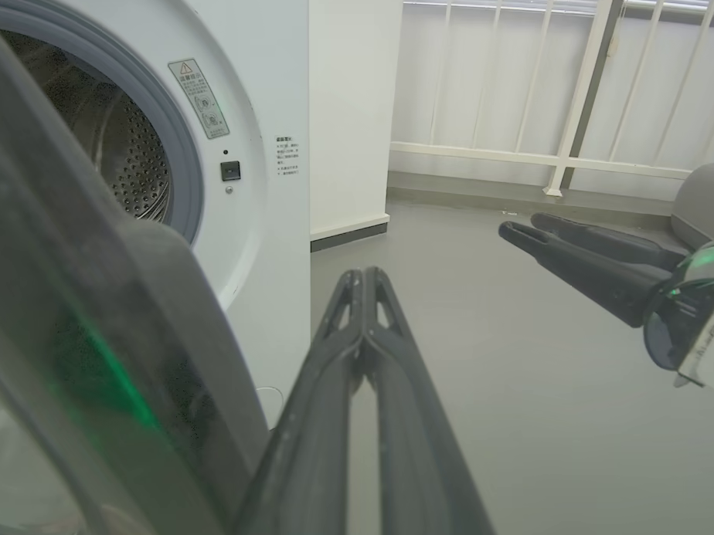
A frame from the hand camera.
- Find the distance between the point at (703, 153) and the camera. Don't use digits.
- fifty-four inches
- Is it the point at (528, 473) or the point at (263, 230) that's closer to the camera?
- the point at (263, 230)
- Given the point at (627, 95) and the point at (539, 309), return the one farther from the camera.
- the point at (627, 95)
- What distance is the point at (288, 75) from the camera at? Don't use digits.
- sixteen inches
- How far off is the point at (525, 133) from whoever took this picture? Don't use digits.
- fifty-nine inches
